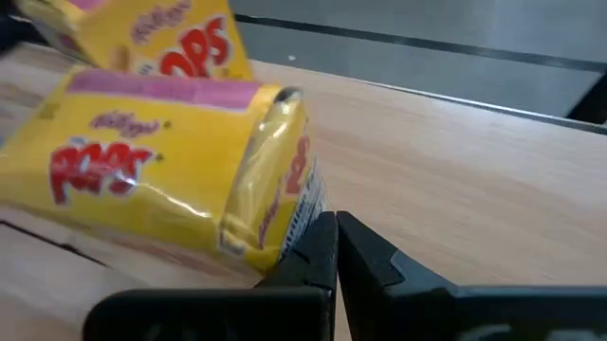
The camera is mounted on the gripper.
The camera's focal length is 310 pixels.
What's the distance to the spot at [516, 122] from the camera position?

20.4 cm.

Compute the depth of the spot at [495, 166] in camera coordinates.

18.9 cm.

What's the z-distance of the spot at [352, 287] from the camera?

8.1 cm.

camera to the spot at [340, 223] distance pls

9.3 cm.

Taking the spot at [578, 154] as the closer one, how much farther is the spot at [314, 21]?

163.2 cm.

how far is it the spot at [314, 21] to the spot at [588, 209]

189.2 cm.

